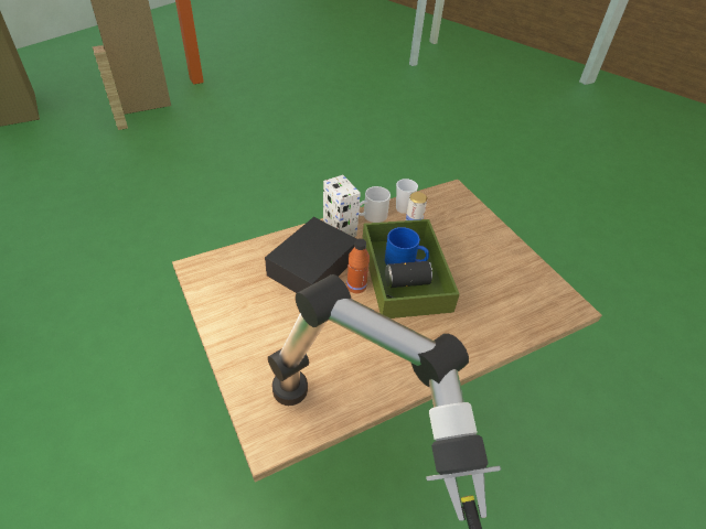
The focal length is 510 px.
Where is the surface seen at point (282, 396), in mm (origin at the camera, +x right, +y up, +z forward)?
(-156, -293, 1132)

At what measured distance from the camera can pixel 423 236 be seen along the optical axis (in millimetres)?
1564

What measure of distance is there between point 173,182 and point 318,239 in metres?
1.614

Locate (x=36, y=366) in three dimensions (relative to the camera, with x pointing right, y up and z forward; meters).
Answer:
(-1.191, -0.384, 1.918)

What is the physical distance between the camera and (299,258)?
1.379 metres

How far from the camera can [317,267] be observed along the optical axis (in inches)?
53.51

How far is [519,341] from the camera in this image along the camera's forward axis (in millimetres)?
1319

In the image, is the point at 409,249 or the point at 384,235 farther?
the point at 384,235

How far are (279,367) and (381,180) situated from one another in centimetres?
195.9

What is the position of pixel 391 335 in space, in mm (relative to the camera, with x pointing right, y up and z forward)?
(58, -109, 778)

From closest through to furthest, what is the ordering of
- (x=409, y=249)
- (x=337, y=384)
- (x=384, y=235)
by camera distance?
1. (x=337, y=384)
2. (x=409, y=249)
3. (x=384, y=235)

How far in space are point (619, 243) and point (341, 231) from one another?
1.795 meters

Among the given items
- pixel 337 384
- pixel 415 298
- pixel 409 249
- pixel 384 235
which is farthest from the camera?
pixel 384 235

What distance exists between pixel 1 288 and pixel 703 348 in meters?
2.989

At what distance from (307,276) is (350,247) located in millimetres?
161

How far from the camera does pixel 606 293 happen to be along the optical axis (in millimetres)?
2342

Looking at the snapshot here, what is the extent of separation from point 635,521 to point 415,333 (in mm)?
1384

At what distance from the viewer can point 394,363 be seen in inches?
49.23

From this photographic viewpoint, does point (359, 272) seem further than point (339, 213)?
No

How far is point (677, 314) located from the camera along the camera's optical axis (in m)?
2.276

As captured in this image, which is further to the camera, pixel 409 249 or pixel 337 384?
pixel 409 249

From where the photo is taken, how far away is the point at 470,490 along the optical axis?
1682 mm

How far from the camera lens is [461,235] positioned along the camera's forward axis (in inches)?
62.80
